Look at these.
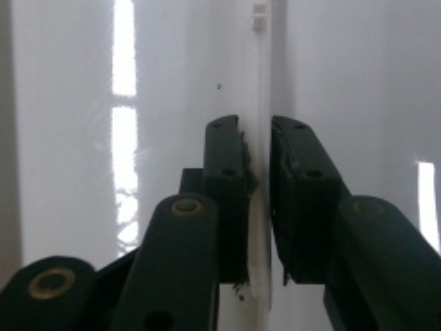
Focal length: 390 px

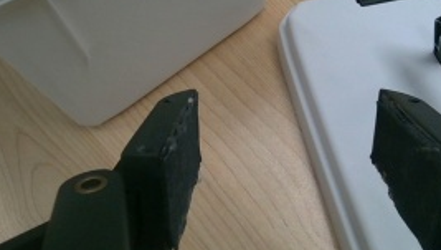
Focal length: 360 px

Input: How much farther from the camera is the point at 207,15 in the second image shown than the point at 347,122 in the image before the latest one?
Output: 5.1 centimeters
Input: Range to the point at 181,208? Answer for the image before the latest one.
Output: 7.7 centimeters
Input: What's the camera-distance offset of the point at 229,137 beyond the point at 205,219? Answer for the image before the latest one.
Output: 2.6 centimeters
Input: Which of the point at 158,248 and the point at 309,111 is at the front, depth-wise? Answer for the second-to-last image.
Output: the point at 158,248
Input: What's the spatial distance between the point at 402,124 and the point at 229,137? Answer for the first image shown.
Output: 10.0 centimeters
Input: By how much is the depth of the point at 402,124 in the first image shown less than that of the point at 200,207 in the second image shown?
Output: 4.5 centimeters
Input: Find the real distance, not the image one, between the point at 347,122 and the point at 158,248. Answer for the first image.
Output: 12.3 centimeters
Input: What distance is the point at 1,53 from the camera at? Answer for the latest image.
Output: 14.9 centimeters
